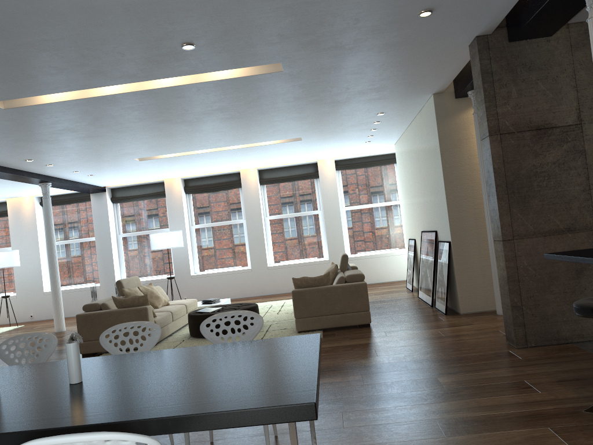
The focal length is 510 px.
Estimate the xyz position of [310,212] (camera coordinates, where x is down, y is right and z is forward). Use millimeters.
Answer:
(-230, 341, 12360)

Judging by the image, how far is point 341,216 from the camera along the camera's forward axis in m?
12.3

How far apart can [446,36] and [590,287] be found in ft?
8.91

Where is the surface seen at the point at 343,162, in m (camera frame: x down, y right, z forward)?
(-1.43, 1.13, 12.30)

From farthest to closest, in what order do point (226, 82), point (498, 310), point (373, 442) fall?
1. point (498, 310)
2. point (226, 82)
3. point (373, 442)

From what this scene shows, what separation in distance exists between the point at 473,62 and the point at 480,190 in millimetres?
2276

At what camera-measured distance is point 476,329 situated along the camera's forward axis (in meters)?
5.86

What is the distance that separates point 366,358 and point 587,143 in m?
2.95

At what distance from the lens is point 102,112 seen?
19.8 feet

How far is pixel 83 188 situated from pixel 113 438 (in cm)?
1091

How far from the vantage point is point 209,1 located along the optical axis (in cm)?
360

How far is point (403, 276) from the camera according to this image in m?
11.9

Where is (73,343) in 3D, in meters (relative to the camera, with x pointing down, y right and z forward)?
(0.56, -1.03, 2.38)

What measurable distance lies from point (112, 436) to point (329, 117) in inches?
265

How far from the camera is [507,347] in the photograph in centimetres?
494

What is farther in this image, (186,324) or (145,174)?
(145,174)

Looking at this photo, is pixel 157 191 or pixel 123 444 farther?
pixel 157 191

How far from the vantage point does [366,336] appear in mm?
6157

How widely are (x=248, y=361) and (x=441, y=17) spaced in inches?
135

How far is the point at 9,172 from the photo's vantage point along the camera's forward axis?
338 inches

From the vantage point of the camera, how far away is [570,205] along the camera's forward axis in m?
4.83

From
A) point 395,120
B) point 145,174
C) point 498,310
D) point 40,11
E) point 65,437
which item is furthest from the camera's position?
point 145,174

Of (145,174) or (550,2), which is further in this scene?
(145,174)
